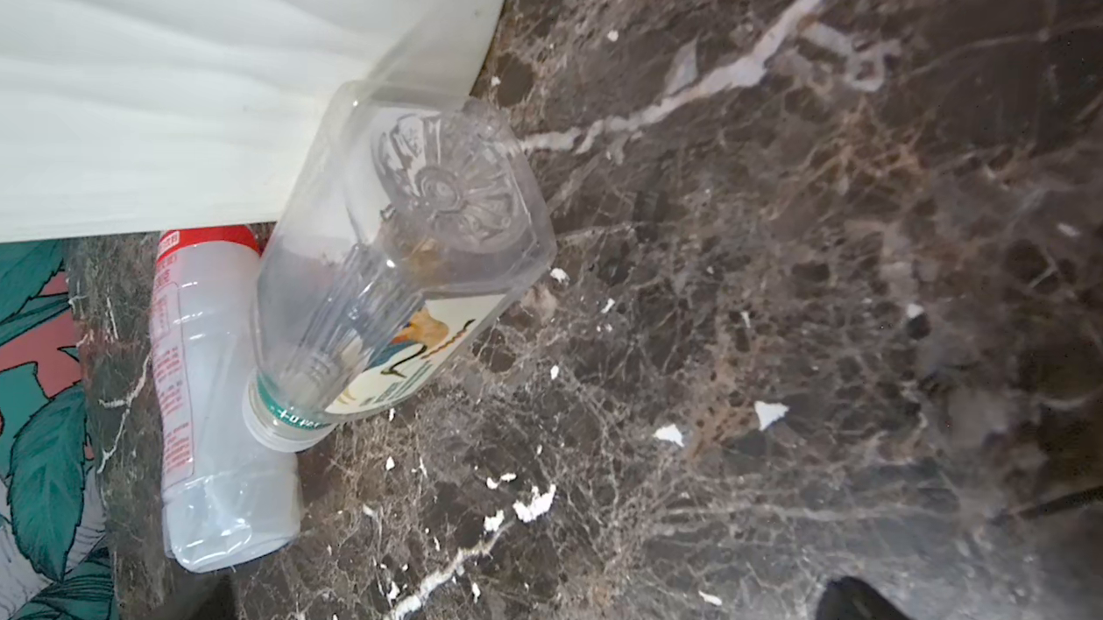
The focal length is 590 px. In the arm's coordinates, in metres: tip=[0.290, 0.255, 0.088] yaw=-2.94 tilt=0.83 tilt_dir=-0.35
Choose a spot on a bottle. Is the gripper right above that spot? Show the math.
Bottle: at (412, 239)
Going straight down, the gripper lands at: (735, 456)
Error right in the image ~ -0.058 m
Error up in the image ~ 0.052 m
Image right, in the arm's axes = (cos(yaw), sin(yaw)) = (cos(-2.94), sin(-2.94)) = (-0.980, -0.200)
Image up, in the arm's axes = (-sin(yaw), cos(yaw)) = (0.200, -0.980)
Move = error right * image right + error up * image up = -0.058 * (-0.980, -0.200) + 0.052 * (0.200, -0.980) = (0.067, -0.039) m
Goal = tip + move = (0.290, 0.255) + (0.067, -0.039) = (0.357, 0.216) m
Distance to move = sqrt(0.067**2 + (-0.039)**2) = 0.078 m
Lined up (within 0.02 m)? 0.078 >= 0.02, so no
